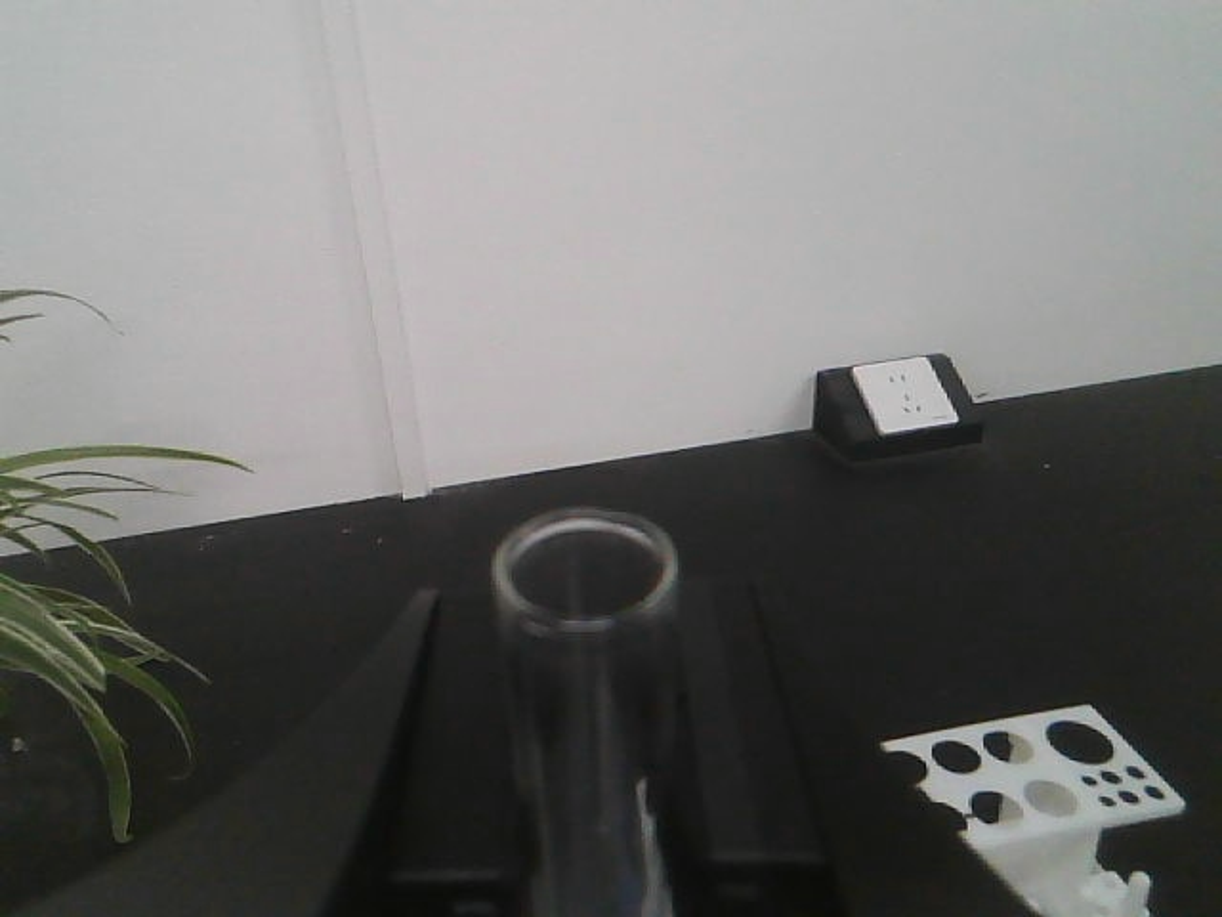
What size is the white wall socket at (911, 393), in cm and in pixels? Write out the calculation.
Actual size ~ 8.4 cm
Opposite edges: (866, 401), (943, 389)
Size in pixels = sqrt((943 - 866)**2 + (401 - 389)**2) = 78 px
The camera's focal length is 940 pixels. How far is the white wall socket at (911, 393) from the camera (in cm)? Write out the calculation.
Depth = focal length * actual size / size in pixels = 940 * 8.4 / 78 = 101.2 cm
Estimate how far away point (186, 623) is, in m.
0.759
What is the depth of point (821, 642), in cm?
69.3
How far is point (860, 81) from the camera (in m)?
0.881
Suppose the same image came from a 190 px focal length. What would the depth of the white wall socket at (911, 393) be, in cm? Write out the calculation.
Depth = focal length * actual size / size in pixels = 190 * 8.4 / 78 = 20.5 cm
